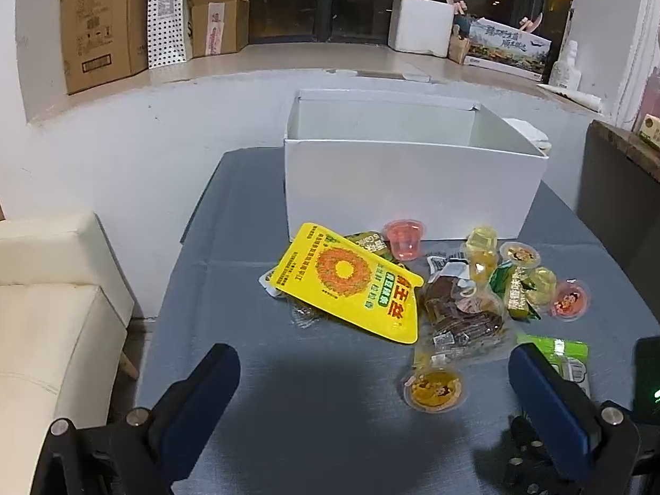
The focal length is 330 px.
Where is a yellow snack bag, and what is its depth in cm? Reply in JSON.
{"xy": [324, 270], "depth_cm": 27.2}
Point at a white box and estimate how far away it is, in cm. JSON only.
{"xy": [369, 160], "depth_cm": 29.8}
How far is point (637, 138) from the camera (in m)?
0.648
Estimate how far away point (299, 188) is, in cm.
30.7
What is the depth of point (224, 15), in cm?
61.4
